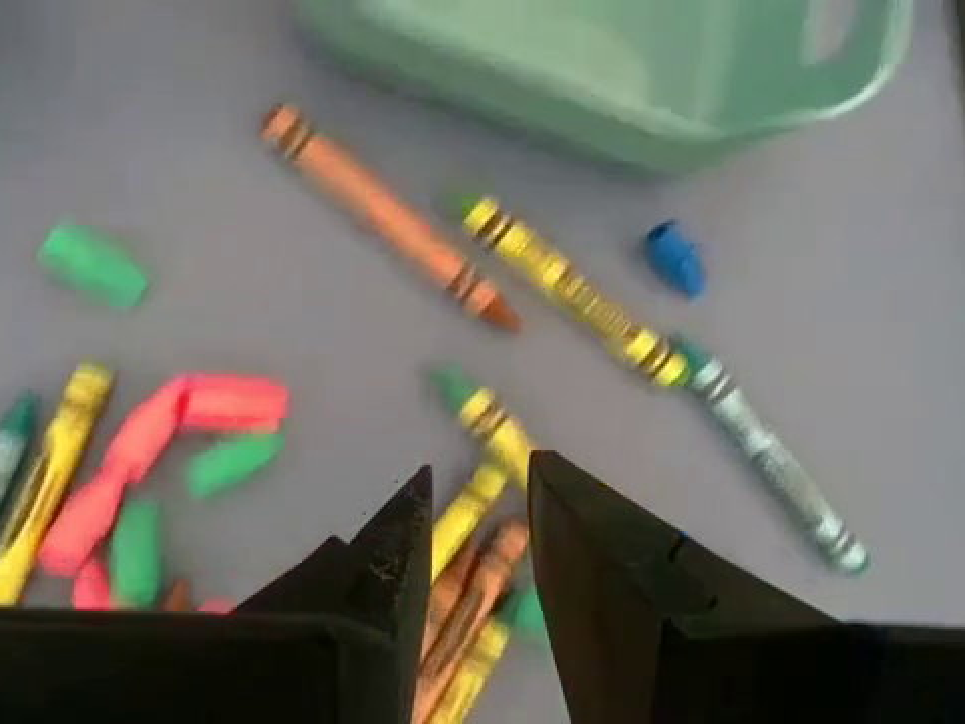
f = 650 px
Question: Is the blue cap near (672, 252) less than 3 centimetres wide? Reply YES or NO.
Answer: YES

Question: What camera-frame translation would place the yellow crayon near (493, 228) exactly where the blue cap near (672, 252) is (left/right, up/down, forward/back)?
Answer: 5.5 centimetres to the right, 0.5 centimetres down, 0.8 centimetres forward

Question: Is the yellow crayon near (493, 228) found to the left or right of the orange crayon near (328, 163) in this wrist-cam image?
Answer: Right

